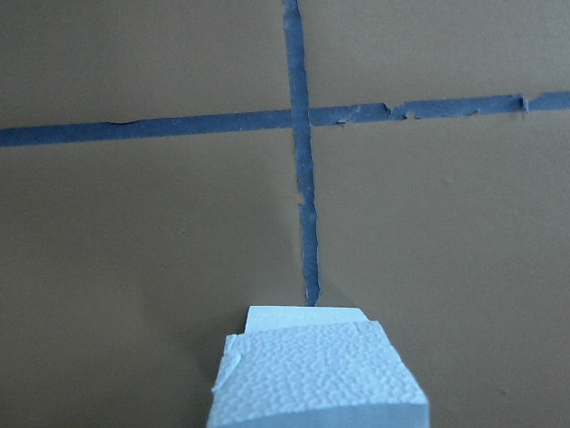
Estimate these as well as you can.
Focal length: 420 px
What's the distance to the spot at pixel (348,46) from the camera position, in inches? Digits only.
9.1

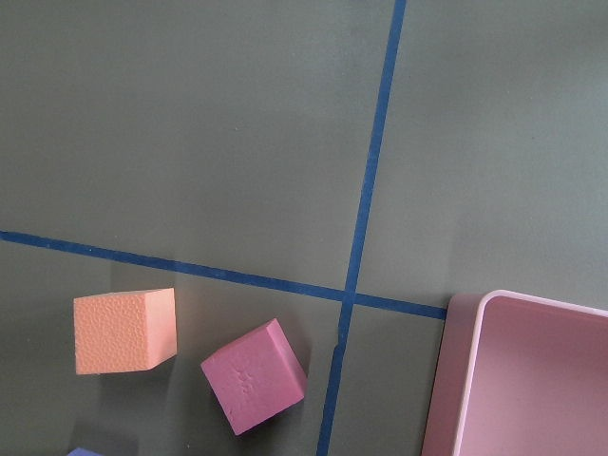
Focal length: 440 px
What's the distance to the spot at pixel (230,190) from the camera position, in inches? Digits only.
16.1

